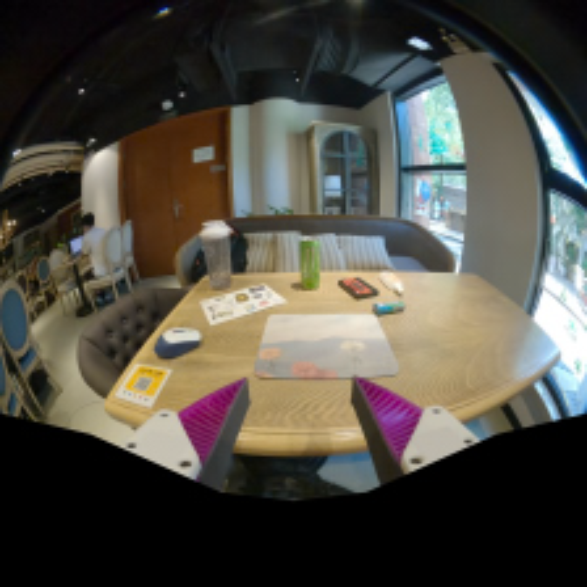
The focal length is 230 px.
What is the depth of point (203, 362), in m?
0.40
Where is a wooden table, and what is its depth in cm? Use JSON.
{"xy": [446, 341], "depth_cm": 41.2}
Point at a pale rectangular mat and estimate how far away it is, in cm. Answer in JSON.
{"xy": [328, 344], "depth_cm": 44.4}
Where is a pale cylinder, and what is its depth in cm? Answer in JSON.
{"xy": [216, 252], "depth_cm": 66.1}
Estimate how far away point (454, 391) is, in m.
0.29
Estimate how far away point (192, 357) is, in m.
0.42
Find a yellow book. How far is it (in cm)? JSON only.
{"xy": [142, 386], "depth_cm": 32.9}
